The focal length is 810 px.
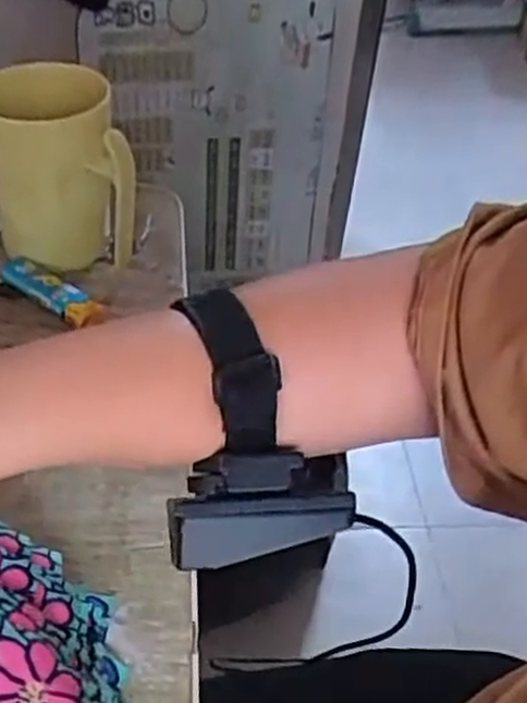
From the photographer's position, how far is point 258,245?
157.8cm

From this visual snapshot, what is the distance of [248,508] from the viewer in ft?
1.004

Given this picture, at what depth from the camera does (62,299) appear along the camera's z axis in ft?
1.712

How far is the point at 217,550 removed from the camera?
0.306 metres

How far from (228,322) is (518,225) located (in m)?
0.105

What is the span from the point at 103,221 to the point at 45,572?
30.8 centimetres

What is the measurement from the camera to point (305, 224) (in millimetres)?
1590

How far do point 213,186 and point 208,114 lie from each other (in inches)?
4.63

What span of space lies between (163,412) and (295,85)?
4.115ft

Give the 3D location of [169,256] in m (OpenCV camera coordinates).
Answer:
(-0.070, -0.064, 0.602)

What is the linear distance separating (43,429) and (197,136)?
125.3cm

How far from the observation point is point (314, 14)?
1413 mm

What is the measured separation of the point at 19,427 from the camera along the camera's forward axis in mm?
271

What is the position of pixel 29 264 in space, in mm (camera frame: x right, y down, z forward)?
(-156, -56, 543)

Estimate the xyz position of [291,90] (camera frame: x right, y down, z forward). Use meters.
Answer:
(0.032, -0.411, 1.469)

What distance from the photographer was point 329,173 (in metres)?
1.563

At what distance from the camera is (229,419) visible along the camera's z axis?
1.001 feet
